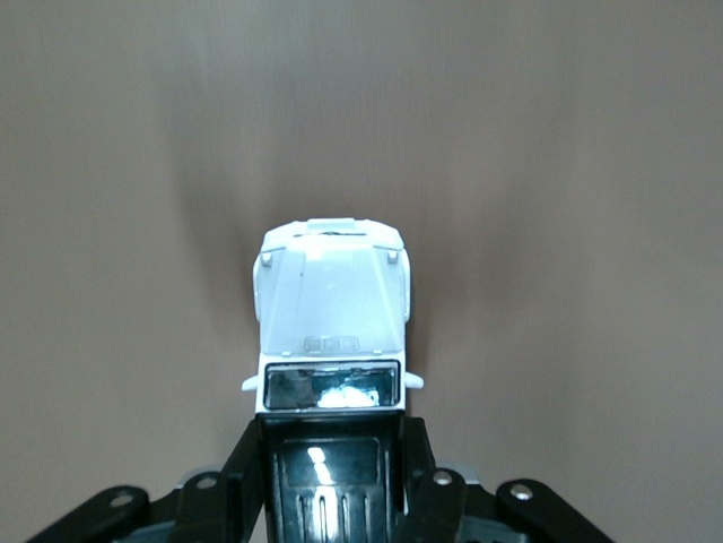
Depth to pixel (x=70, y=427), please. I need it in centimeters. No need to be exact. About 18 centimeters from the camera.
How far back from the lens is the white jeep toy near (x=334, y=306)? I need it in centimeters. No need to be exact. Looks like 14 centimeters.
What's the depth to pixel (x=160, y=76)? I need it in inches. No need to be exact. Approximately 6 inches.
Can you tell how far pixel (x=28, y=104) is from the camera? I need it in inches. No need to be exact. The depth is 6 inches.
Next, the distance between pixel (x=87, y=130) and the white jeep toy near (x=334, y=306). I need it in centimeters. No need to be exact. Roughly 11 centimeters.
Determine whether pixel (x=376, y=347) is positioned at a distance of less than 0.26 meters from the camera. yes
